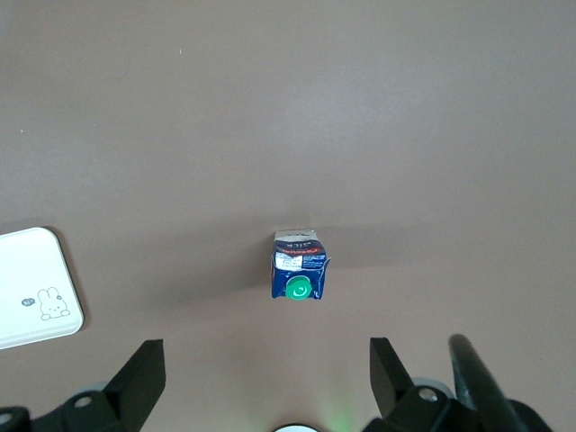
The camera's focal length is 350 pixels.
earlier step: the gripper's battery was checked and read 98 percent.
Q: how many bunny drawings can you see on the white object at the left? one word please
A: one
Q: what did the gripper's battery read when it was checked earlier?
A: 98 percent
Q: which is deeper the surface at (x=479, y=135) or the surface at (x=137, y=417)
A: The surface at (x=479, y=135).
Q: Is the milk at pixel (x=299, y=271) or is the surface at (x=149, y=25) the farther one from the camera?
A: The surface at (x=149, y=25).
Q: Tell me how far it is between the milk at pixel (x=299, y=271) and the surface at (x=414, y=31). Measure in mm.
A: Roughly 455 mm.
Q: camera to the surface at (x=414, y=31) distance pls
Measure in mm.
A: Roughly 587 mm.
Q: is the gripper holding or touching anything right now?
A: no, the gripper is open and isn't holding anything.
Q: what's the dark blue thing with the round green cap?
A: a small drink carton
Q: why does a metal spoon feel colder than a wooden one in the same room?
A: metal conducts heat away from your hand faster than wood does.
